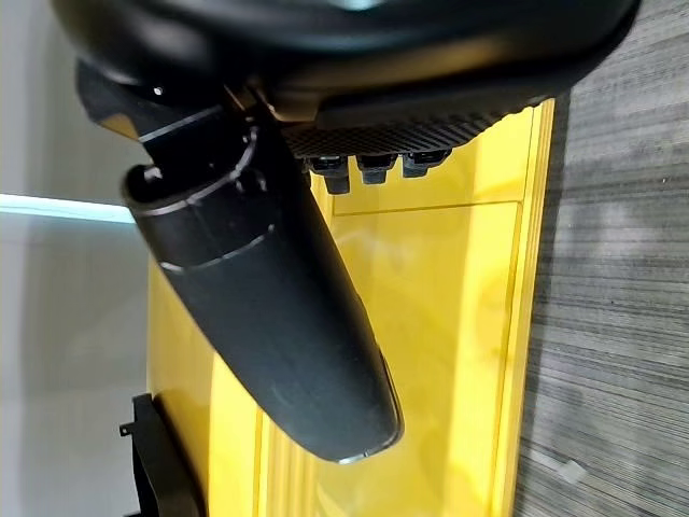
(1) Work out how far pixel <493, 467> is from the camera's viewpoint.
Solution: 48.2 centimeters
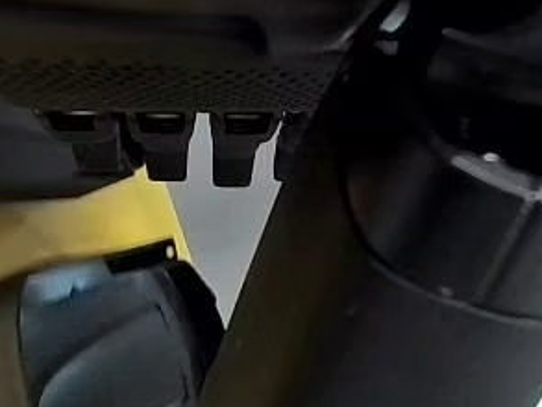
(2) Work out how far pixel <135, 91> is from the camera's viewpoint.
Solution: 8.3 centimeters
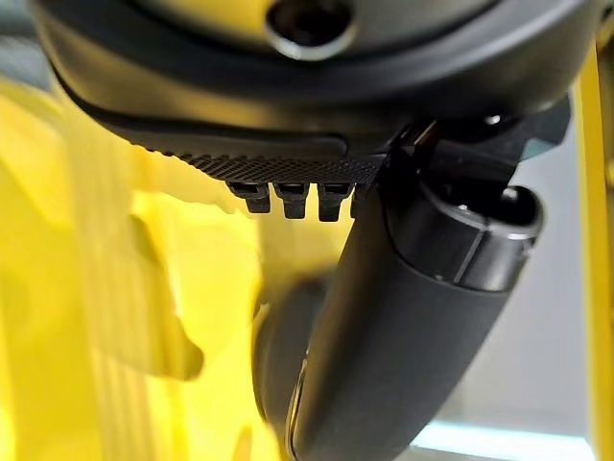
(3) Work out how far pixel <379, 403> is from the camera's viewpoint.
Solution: 7.1 centimeters
